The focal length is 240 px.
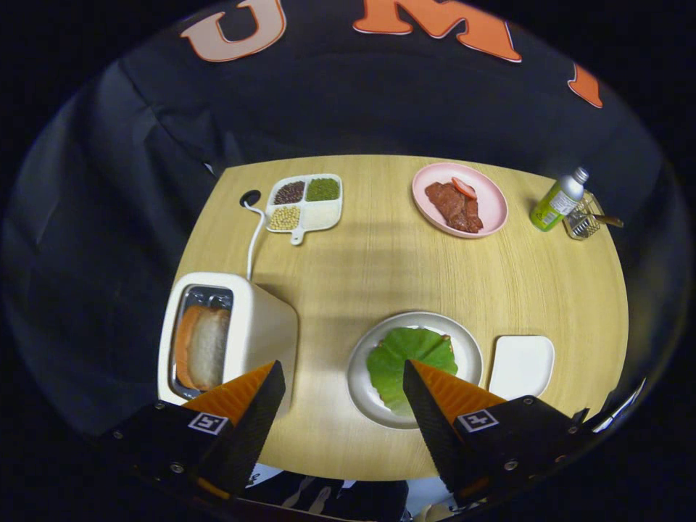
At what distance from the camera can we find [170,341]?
0.191 meters

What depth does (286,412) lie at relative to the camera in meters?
0.284

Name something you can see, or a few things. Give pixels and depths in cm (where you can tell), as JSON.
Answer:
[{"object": "brown crust", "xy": [203, 347]}, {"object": "light wood tabletop", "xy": [382, 268], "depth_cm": 40.6}, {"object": "small white square tray", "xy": [522, 364], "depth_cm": 28.7}, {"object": "cream box-shaped toaster", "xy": [251, 327], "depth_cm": 21.0}, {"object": "big green leaf", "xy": [413, 351], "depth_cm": 30.7}, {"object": "white cord", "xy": [252, 242]}]

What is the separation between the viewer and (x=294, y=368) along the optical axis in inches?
13.04

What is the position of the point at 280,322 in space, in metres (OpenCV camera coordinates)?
(-0.086, 0.088, 0.282)

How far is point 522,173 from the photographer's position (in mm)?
514

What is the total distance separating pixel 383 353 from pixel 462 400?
0.242m

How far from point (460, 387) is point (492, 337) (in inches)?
11.90

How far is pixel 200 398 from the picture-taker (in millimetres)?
81

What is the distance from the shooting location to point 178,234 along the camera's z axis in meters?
0.770

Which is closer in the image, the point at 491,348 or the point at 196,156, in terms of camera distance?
the point at 491,348

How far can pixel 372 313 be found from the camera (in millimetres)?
368

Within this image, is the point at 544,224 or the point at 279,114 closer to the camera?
the point at 544,224

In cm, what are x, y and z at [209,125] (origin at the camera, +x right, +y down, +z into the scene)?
(-48.3, -56.1, 60.1)

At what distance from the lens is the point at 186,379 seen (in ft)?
0.542

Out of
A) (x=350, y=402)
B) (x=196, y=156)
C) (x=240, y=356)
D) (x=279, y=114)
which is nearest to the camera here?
(x=240, y=356)

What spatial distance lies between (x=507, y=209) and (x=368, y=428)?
0.531 metres

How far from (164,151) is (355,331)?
87.5cm
